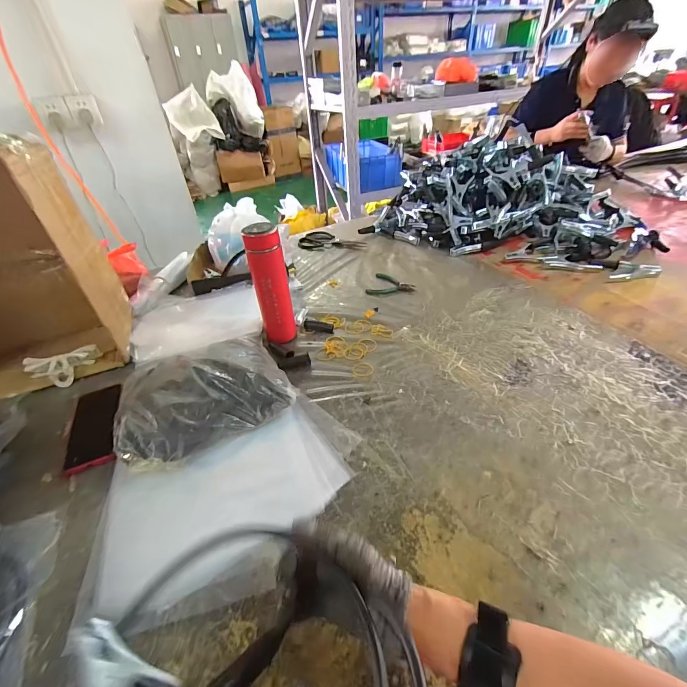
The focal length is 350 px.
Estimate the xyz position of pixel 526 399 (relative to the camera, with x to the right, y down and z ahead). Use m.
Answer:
(0.297, 0.091, 0.565)

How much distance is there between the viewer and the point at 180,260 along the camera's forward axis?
3.157 feet

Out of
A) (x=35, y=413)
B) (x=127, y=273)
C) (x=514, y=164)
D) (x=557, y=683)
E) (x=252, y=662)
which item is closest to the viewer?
(x=557, y=683)

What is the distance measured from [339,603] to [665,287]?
970 mm

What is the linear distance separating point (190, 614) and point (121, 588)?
9.0 cm

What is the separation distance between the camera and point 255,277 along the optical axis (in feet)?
2.052

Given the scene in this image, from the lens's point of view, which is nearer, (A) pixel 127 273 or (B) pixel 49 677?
(B) pixel 49 677

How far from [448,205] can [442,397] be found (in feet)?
2.064

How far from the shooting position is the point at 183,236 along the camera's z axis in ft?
5.024

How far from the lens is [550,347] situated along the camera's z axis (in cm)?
66.0

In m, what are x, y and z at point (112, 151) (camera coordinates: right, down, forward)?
(-0.823, -0.685, 1.241)

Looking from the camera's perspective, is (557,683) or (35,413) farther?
(35,413)

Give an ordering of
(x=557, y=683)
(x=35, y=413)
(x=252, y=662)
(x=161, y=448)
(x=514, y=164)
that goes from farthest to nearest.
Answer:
1. (x=514, y=164)
2. (x=35, y=413)
3. (x=161, y=448)
4. (x=252, y=662)
5. (x=557, y=683)

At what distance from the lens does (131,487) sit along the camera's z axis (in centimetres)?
46.0

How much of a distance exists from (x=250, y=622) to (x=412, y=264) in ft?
2.730

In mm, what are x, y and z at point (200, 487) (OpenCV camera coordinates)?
(-198, 198, 479)

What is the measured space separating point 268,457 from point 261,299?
0.962ft

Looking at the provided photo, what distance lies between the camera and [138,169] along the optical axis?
1.329 meters

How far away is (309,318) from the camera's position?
2.531 ft

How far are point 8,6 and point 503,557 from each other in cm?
171.5

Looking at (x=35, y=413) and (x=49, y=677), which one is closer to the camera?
(x=49, y=677)

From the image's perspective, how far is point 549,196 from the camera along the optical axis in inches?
39.97

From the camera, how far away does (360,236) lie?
1105 mm
